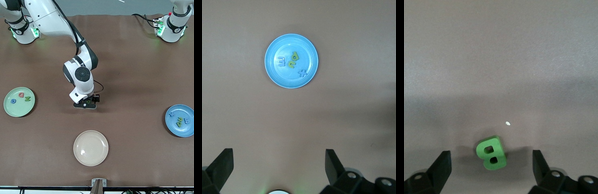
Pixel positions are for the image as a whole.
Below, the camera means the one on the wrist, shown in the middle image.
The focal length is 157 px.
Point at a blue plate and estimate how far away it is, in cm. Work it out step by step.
Pixel: (279, 77)
Edges: (272, 42), (310, 80)
Span in the image = sqrt((310 - 272)**2 + (80 - 42)**2) = 54 px
Physical span ~ 20.1 cm
Depth = focal length * physical span / span in the image = 157 * 20.1 / 54 = 58.4 cm
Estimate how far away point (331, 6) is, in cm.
56.3
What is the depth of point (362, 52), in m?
0.59
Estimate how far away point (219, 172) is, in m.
0.12
